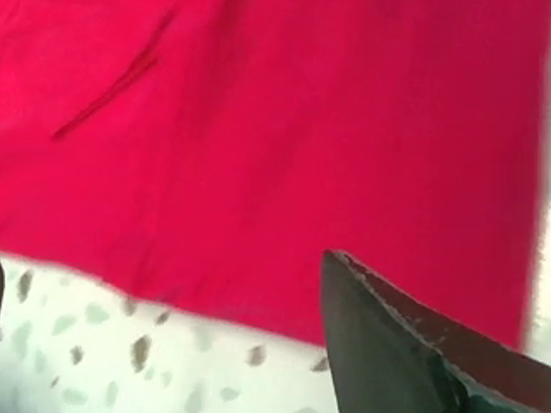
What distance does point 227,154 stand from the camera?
37.1cm

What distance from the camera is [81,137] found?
42.1cm

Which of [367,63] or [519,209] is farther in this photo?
[367,63]

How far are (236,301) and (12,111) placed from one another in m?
0.226

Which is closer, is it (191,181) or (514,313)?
(514,313)

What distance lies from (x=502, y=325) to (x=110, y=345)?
214mm

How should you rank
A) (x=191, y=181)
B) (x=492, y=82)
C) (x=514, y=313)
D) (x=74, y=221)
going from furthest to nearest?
(x=74, y=221) > (x=191, y=181) > (x=492, y=82) > (x=514, y=313)

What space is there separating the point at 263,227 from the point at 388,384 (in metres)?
0.251

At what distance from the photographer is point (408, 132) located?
32.9 cm

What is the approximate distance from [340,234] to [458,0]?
0.129 meters

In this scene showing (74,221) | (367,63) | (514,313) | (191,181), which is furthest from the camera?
(74,221)

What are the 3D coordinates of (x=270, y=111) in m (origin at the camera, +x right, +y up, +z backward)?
(-0.003, 0.052, -0.365)

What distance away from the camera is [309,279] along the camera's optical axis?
336 mm

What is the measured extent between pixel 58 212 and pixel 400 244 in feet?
0.721

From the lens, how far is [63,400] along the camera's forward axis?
1.286ft

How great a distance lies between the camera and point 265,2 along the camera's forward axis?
1.255 ft

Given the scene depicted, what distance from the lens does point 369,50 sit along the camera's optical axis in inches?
13.71

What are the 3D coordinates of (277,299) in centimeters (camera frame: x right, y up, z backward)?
(0.0, -4.6, -34.2)

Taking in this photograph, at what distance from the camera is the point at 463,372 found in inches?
3.38

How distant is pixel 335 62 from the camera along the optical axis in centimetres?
35.5

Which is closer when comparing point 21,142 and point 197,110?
point 197,110

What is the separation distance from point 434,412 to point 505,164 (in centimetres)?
24.0

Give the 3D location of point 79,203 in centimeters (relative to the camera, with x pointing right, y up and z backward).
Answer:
(-12.4, 0.1, -41.1)
